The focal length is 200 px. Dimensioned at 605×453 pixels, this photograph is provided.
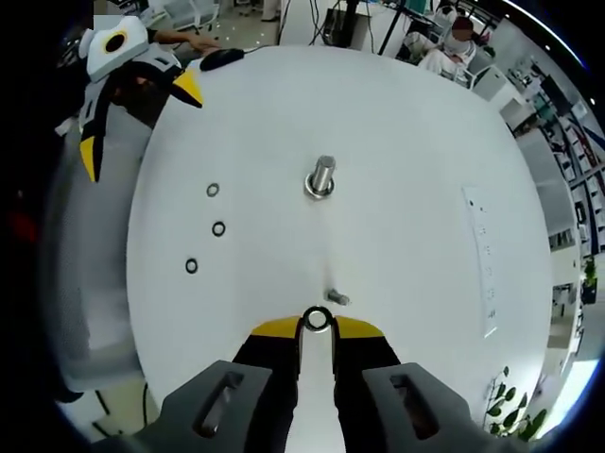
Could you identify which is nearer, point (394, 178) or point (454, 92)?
point (394, 178)

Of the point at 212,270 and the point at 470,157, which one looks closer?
the point at 212,270

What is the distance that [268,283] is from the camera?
21.6 centimetres

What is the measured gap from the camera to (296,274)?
222 mm

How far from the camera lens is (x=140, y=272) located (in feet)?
0.653

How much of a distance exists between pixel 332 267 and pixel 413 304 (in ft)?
0.402

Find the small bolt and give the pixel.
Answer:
(337,297)

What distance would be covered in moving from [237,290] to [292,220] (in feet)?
0.342

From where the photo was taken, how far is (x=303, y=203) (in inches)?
9.61

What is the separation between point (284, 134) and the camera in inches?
10.56

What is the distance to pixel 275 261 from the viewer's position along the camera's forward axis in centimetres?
22.3

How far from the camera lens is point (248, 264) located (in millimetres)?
219

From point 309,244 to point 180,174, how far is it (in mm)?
211

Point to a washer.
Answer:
[318, 319]

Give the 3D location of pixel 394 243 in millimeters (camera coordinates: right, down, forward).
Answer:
(110, 16, 243)

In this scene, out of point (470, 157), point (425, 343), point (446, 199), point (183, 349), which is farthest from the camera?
point (470, 157)

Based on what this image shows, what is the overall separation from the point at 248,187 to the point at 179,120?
0.213m

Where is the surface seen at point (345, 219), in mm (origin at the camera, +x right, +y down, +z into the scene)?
(44, -14, 244)

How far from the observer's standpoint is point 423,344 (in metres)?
0.212
